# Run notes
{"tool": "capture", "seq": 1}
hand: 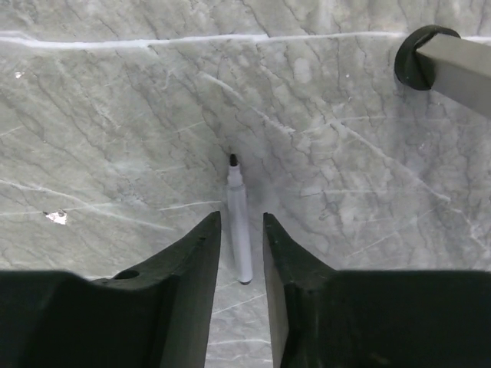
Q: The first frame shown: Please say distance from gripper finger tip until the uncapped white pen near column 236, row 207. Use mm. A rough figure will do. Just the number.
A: 7
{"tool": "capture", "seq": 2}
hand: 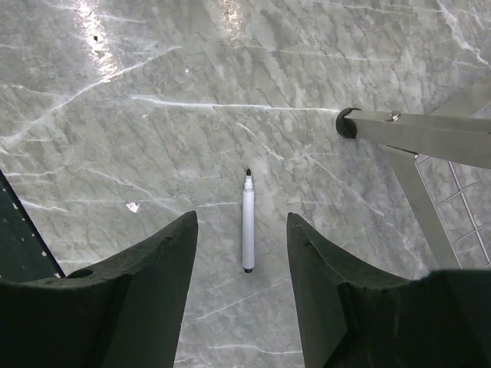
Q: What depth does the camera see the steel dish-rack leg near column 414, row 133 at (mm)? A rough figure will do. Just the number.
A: 155
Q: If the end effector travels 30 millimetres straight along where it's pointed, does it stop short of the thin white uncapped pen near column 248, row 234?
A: yes
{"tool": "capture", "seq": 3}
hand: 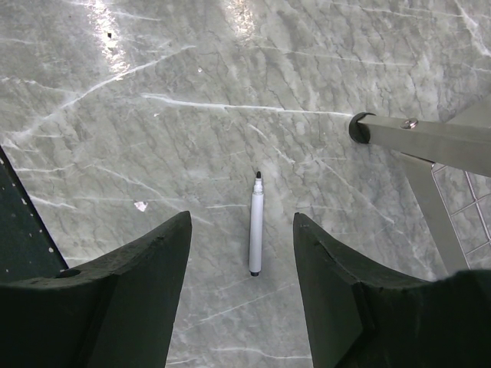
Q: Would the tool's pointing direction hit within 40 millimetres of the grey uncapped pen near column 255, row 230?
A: no
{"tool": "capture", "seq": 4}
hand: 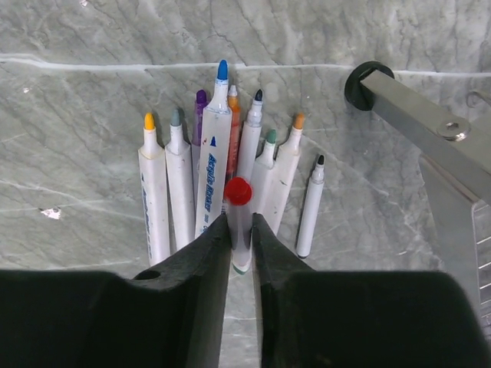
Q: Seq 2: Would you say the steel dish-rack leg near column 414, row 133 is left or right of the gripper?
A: right
